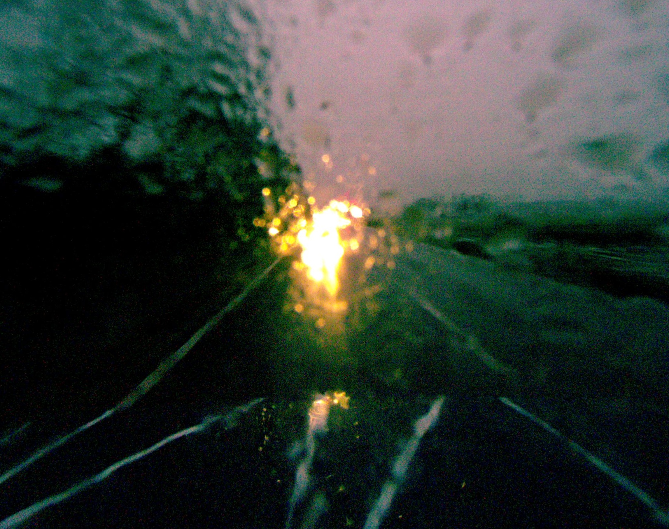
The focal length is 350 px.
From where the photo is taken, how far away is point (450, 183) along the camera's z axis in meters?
2.52

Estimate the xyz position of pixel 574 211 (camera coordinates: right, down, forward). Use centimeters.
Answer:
(155, -35, 233)

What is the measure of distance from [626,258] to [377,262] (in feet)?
58.0

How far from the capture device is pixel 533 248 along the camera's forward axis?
90.2 ft

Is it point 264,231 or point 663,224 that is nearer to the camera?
point 264,231

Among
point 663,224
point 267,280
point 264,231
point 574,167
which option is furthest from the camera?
point 663,224

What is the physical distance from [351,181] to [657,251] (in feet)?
101

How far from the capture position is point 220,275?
11390 millimetres

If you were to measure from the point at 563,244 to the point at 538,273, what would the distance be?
2458 cm

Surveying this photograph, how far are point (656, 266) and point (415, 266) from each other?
14.7 metres

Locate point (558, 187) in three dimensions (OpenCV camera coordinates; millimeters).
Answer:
(1418, -494, 2259)

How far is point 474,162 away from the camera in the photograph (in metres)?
2.38

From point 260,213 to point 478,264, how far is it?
30.2 m

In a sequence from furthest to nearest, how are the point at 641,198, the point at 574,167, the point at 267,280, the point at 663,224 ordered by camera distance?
the point at 663,224 > the point at 267,280 > the point at 574,167 > the point at 641,198

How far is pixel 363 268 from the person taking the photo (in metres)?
11.2

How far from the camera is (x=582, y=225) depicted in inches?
2323

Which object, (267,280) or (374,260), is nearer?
(267,280)

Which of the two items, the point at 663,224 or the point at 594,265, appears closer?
the point at 594,265

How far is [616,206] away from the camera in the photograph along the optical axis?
224cm

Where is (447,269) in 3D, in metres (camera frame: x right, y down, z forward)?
(3.33, 0.13, 10.84)

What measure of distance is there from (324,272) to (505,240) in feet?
103

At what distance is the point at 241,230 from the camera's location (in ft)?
107

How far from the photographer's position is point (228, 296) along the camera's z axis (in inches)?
323
